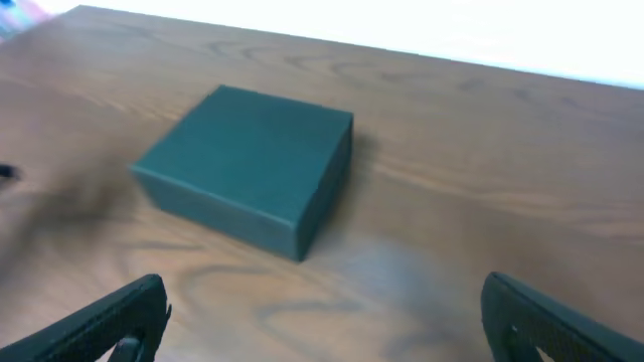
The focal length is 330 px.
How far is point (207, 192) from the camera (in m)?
0.329
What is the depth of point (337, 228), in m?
0.399
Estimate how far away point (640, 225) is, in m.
0.386
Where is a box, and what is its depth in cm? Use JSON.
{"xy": [245, 171], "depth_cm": 34.6}
